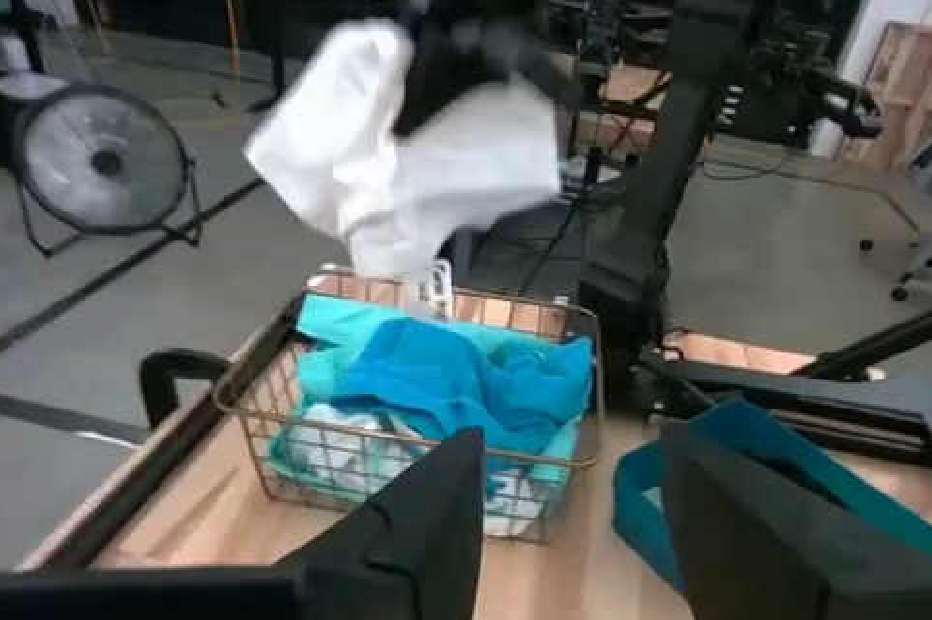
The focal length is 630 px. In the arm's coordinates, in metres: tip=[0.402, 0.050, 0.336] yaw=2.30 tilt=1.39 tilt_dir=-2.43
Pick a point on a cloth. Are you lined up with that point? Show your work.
Cloth: at (378, 188)
Where the gripper would land if lowered straight down: below the picture
Offset right in the picture ≈ -0.096 m
Offset up in the picture ≈ 0.291 m
Picture right, in the arm's axes = (cos(yaw), sin(yaw)) = (cos(2.30), sin(2.30)) = (-0.666, 0.746)
Picture up, in the arm's axes = (-sin(yaw), cos(yaw)) = (-0.746, -0.666)
Move = offset right * picture right + offset up * picture up = -0.096 * (-0.666, 0.746) + 0.291 * (-0.746, -0.666) = (-0.153, -0.265) m
Goal = tip + move = (0.402, 0.050) + (-0.153, -0.265) = (0.249, -0.215) m
Length of the move = sqrt((-0.153)^2 + (-0.265)^2) = 0.306 m
Lined up (within 0.02 m)? 0.306 >= 0.02, so no
